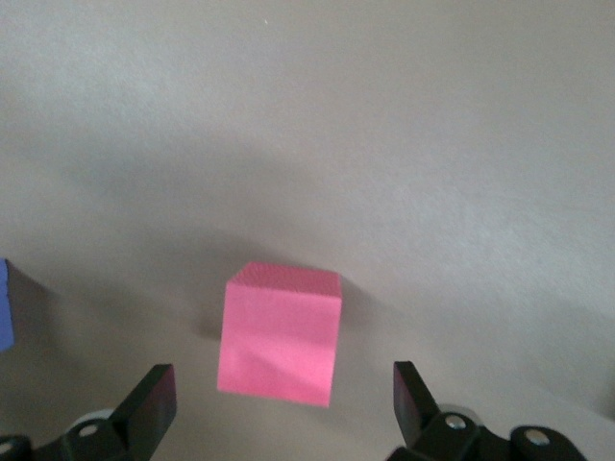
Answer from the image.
- To withdraw sideways from the sky-blue block at column 7, row 338, should the gripper move to the left or to the right? Return JSON.
- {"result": "right"}
- In terms of the image's left and right, which way does the sky-blue block at column 7, row 338 go to reach the deeper pink block at column 282, row 309? Return JSON.
- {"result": "right"}
- up or down in the image to move the gripper toward the deeper pink block at column 282, row 309? Return JSON.
- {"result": "up"}
- would the gripper's fingertips end up short of the deeper pink block at column 282, row 309 after going 1 centimeter forward? Return JSON.
- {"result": true}
